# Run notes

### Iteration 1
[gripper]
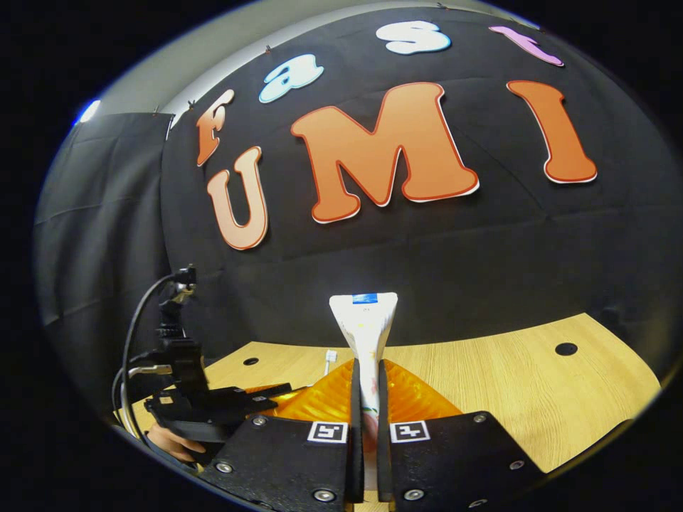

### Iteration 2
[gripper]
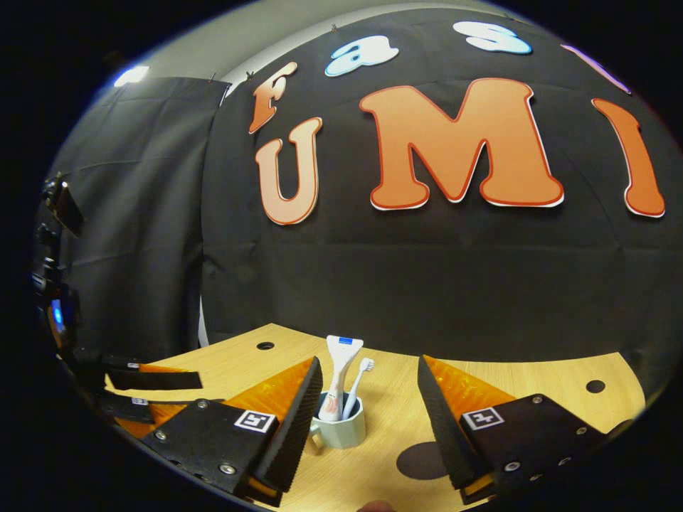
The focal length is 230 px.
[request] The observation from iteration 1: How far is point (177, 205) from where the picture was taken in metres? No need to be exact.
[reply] 0.70m
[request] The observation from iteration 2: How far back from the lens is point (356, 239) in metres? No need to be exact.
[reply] 0.47m
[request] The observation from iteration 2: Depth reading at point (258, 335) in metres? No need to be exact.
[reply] 0.63m
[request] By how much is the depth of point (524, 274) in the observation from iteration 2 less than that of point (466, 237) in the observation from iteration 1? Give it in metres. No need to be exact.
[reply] 0.09m
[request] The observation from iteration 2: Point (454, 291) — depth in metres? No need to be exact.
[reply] 0.37m
